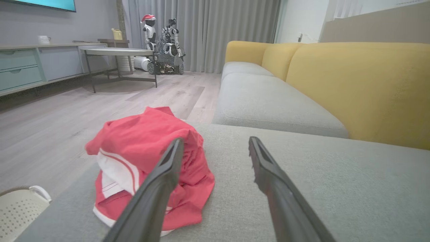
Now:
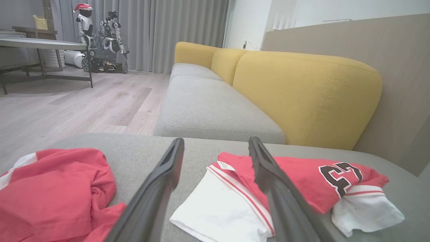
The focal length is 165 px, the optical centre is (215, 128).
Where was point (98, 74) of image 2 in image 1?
[160, 76]
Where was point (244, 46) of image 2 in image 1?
[299, 39]
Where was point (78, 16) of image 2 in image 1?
[144, 26]
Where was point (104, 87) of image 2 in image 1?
[165, 87]
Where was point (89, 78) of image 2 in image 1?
[154, 79]
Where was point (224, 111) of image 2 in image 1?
[279, 104]
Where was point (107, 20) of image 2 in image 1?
[167, 27]
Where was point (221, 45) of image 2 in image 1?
[272, 41]
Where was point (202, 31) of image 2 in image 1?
[253, 29]
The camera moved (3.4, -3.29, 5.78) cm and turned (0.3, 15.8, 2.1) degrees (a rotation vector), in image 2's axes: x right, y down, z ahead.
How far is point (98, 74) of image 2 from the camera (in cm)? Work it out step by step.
Same point in image 1: (160, 76)
Lens distortion: small
With the camera's turn undone = (160, 76) rotated by (-0.3, -15.8, -2.1) degrees = (101, 73)
Disparity in x = 101 - 98 = 3 px, too small to triangulate
Depth by eye: about 249.2 cm
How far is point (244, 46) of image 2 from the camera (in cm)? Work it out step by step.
Same point in image 1: (299, 39)
Lens distortion: small
With the camera's turn undone = (299, 39) rotated by (-0.3, -15.8, -2.1) degrees = (245, 46)
Disparity in x = 245 - 244 = 1 px, too small to triangulate
Depth by eye: about 225.0 cm
